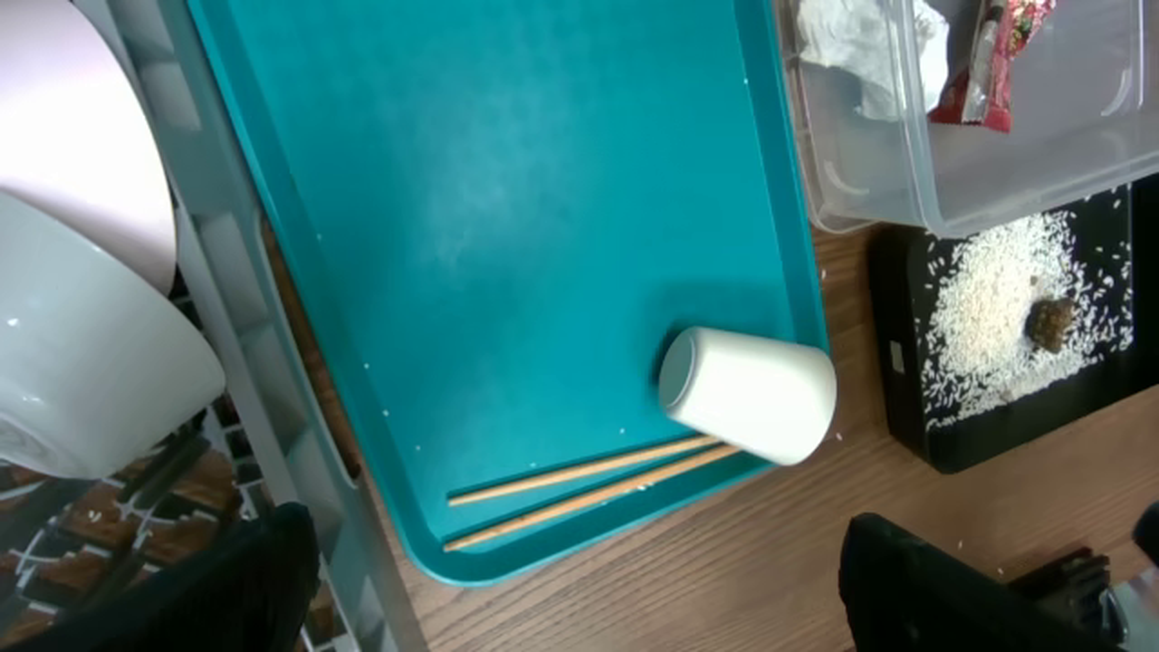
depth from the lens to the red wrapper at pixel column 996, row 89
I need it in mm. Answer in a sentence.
From where the picture was taken, the red wrapper at pixel column 996, row 89 is about 368 millimeters away.

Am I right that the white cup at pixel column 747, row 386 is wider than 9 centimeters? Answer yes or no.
No

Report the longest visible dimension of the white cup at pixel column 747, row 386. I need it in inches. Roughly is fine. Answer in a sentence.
Measured along its longest side, the white cup at pixel column 747, row 386 is about 4 inches.

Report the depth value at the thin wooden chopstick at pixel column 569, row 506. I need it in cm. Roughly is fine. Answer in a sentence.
The distance from the camera to the thin wooden chopstick at pixel column 569, row 506 is 38 centimeters.

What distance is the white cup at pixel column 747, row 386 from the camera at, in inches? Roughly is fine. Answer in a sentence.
Relative to the camera, the white cup at pixel column 747, row 386 sits at a depth of 13 inches.

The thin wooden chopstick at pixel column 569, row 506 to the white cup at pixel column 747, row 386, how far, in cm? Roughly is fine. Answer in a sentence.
The distance from the thin wooden chopstick at pixel column 569, row 506 to the white cup at pixel column 747, row 386 is 14 centimeters.

